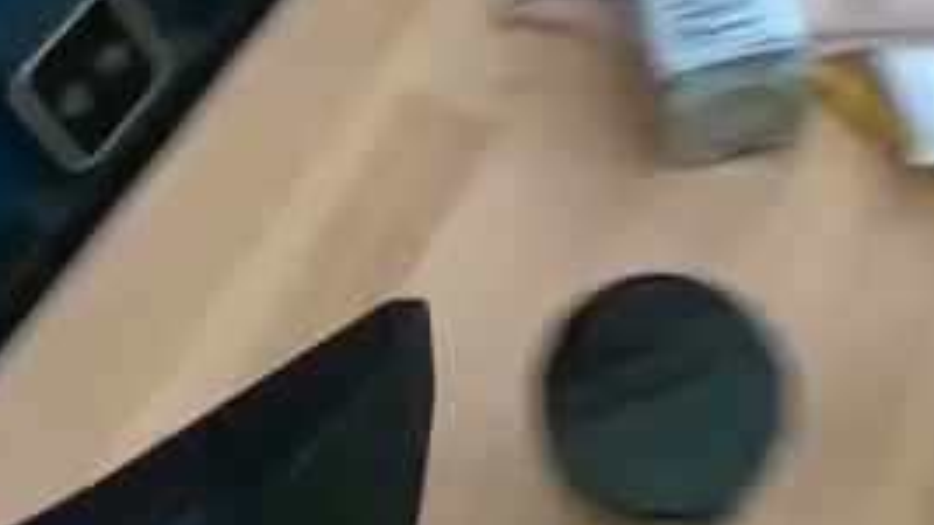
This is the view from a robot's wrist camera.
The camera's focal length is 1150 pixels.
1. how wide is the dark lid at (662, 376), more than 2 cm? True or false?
True.
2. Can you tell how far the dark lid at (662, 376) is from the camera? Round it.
About 19 cm.
